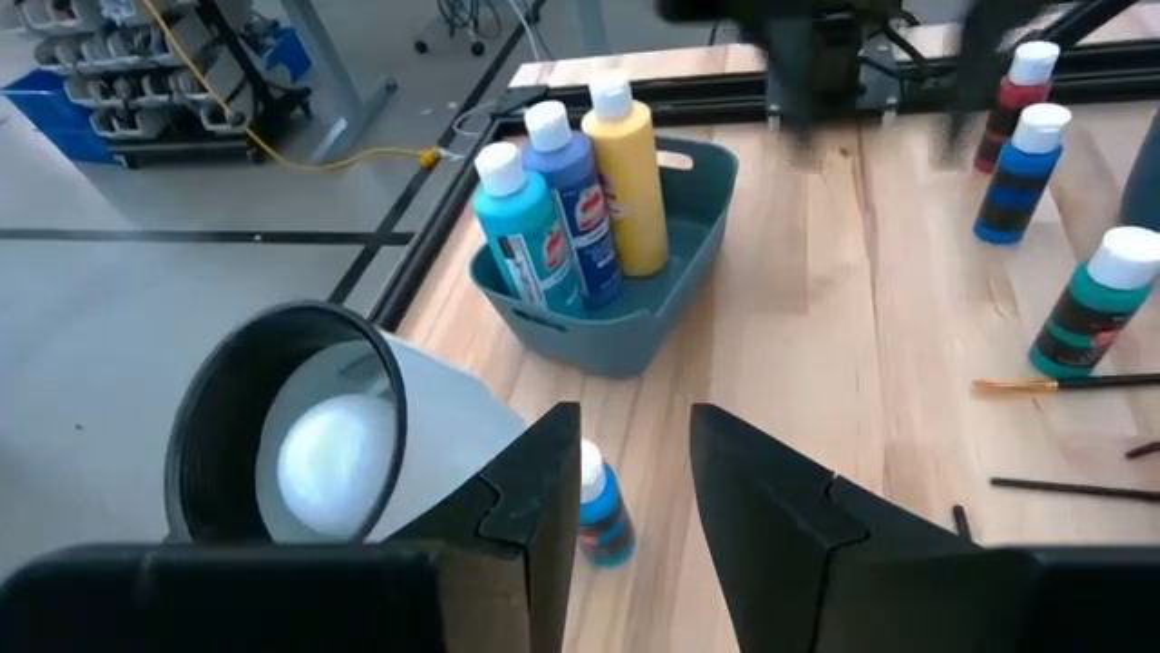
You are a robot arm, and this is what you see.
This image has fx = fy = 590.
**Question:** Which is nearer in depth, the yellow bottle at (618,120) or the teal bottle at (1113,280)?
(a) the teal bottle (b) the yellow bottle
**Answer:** (a)

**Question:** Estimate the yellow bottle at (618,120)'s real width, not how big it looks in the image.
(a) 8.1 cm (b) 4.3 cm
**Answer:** (b)

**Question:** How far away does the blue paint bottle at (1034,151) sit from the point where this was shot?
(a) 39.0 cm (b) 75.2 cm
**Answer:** (a)

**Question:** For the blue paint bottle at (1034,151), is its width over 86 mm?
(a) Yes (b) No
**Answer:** (b)

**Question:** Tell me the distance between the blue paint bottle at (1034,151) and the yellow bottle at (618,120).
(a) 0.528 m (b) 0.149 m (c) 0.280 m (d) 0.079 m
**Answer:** (c)

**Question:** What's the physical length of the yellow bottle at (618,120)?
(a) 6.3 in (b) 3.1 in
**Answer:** (a)

